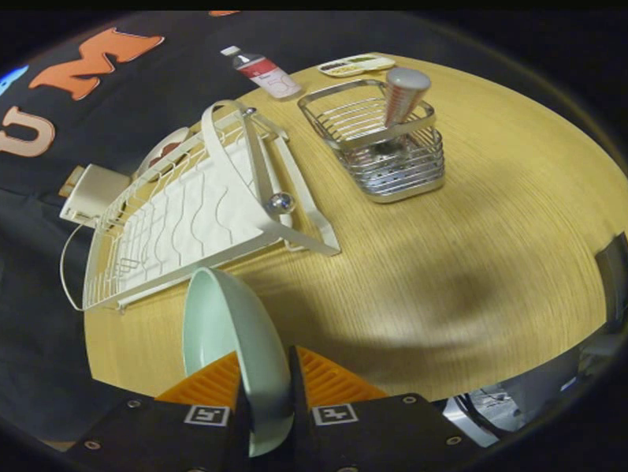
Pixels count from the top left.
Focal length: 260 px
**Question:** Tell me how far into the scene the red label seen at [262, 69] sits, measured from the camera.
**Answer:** 12.6 inches.

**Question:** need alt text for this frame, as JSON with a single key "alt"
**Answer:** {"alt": "Wrist camera view of a gripper holding a mint green bowl over a wooden table with a white dish rack, a wire basket and a bottle"}

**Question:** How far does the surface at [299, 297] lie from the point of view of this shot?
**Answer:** 8.6 inches.

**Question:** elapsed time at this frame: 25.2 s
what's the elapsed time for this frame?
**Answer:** 25.2 s

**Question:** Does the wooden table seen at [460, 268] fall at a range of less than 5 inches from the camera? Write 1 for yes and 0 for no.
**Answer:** 0

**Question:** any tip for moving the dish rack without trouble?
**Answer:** Lift it level by its sturdy frame rather than the thin wires, and check nothing is loose in it first.

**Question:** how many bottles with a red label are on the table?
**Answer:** There is one bottle with a red label.

